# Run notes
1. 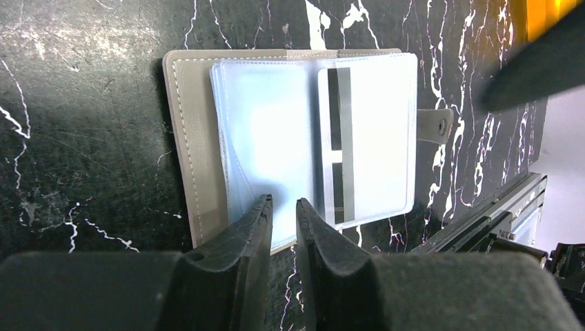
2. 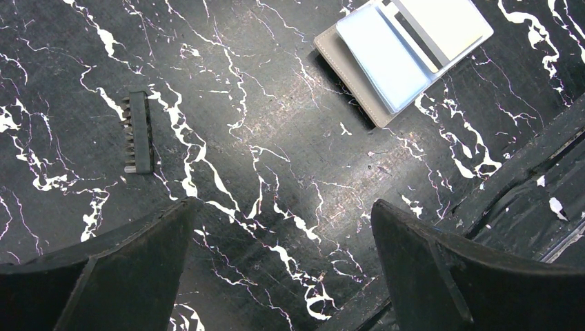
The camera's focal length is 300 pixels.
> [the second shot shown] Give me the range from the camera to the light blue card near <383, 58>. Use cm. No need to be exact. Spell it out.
Twenty-eight centimetres
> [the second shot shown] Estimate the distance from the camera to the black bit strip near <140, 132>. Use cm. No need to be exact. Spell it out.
Twenty-eight centimetres
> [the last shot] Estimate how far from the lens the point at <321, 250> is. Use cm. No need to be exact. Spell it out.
Twenty-nine centimetres
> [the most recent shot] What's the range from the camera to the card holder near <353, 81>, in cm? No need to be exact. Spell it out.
Twenty-eight centimetres
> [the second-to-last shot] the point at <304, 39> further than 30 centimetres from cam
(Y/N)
N
